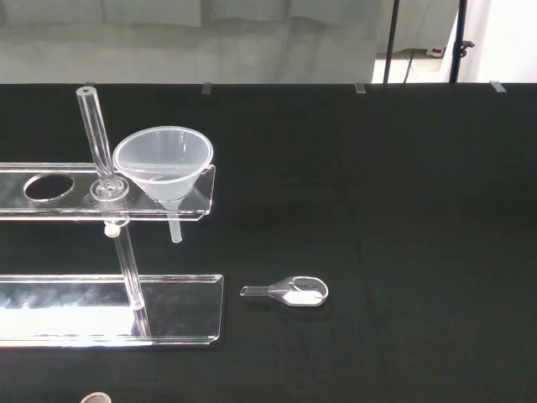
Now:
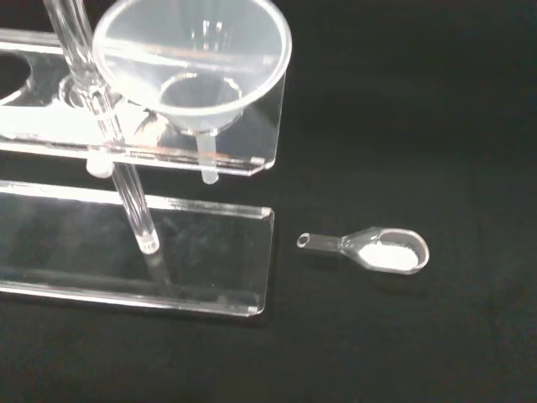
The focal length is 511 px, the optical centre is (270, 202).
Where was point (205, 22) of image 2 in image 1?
[170, 148]
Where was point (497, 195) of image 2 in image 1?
[375, 255]
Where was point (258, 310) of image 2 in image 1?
[215, 337]
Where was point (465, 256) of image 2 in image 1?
[355, 293]
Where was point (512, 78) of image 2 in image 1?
[382, 185]
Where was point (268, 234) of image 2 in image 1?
[220, 291]
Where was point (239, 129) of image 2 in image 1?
[190, 198]
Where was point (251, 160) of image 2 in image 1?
[197, 211]
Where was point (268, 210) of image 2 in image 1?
[220, 276]
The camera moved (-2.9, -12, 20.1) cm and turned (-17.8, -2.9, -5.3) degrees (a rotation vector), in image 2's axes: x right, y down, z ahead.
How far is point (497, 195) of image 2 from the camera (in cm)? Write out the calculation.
Same point in image 1: (375, 255)
Lens distortion: small
With the camera's turn undone = (375, 255) rotated by (17.8, 2.9, 5.3) degrees = (406, 106)
Parallax in x = 406 - 497 = -91 px
Pixels from centre = 406 - 270 = 136 px
Depth = (focal length * move right - pixels from centre * move ahead) / parallax = (511 * (-2.9) - 136 * 20.1) / (-91) = (-1481.9 - 2733.6) / (-91) = -4215.5 / (-91) = 46.3 cm
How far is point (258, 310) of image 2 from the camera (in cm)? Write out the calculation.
Same point in image 1: (215, 337)
Lens distortion: small
With the camera's turn undone = (215, 337) rotated by (17.8, 2.9, 5.3) degrees = (238, 171)
Parallax in y = 171 - 310 = -139 px
Pixels from centre = 171 - 202 = -31 px
Depth = (focal length * move down - pixels from centre * move ahead) / parallax = (511 * (-12) - (-31) * 20.1) / (-139) = (-6132 - (-623.1)) / (-139) = -5508.9 / (-139) = 39.6 cm
